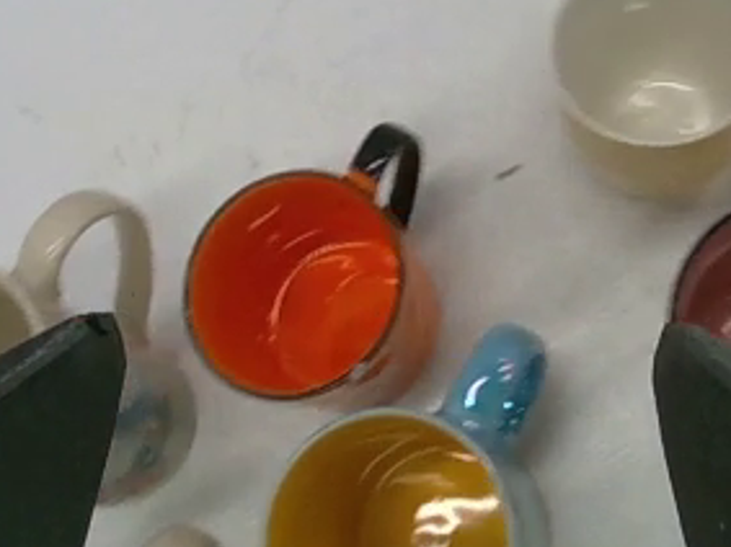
If the blue mug at <406, 522> marks the destination, how far should the tall cream mug at <659, 32> travel left/right, up/down and forward/back as the camera sees it?
=> 0.102 m to the left, 0.202 m down and 0.016 m forward
If the robot picked up the orange mug at <308, 292> and carried it over to the blue mug at <406, 522>, would it move up or down in the image?
=> down
Imagine someone sliding the orange mug at <308, 292> over to the tall cream mug at <659, 32>. Right or left, in the image?
=> right
